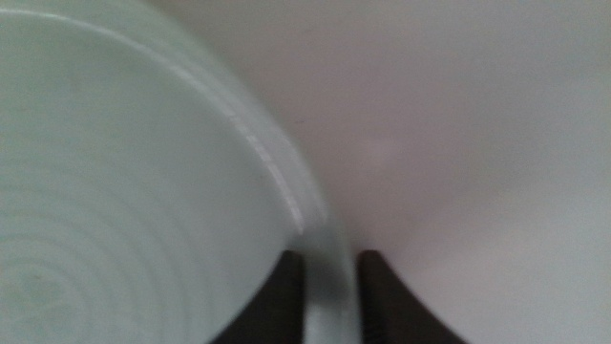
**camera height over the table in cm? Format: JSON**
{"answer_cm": 11.3}

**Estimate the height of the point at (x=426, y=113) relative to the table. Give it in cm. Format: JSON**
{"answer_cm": 0.0}

